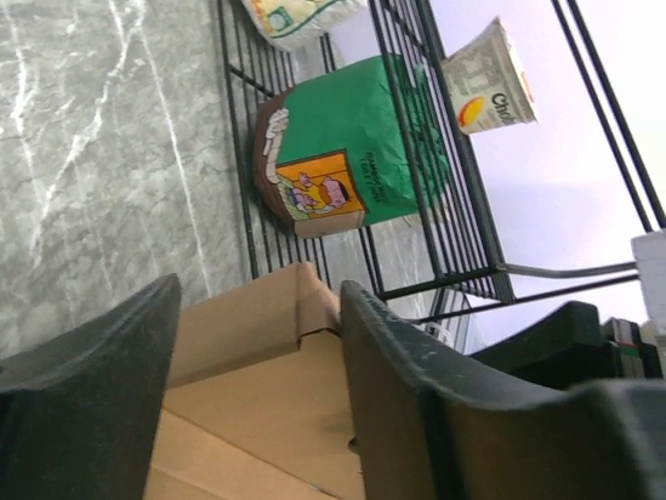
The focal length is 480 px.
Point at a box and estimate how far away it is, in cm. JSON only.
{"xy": [257, 369], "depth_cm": 16.0}
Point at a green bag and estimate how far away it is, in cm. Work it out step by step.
Pixel: (330, 159)
Edge pixels: (255, 169), (430, 126)
Apparent span = sqrt((430 - 255)^2 + (169 - 126)^2) = 180 px
Physical span ≈ 12.6 cm
Distance from the camera = focal length * physical span / apparent span = 480 * 12.6 / 180 = 33.6 cm
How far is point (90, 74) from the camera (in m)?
0.282
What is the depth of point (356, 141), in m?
0.311
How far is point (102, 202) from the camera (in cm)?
26.2
